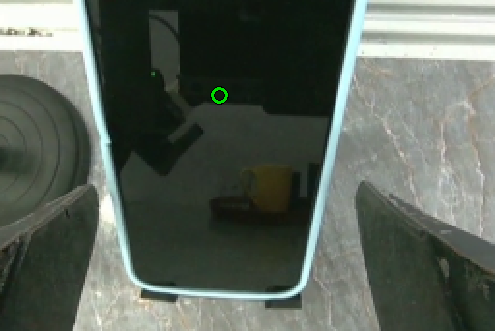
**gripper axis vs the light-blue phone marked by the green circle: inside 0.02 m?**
No

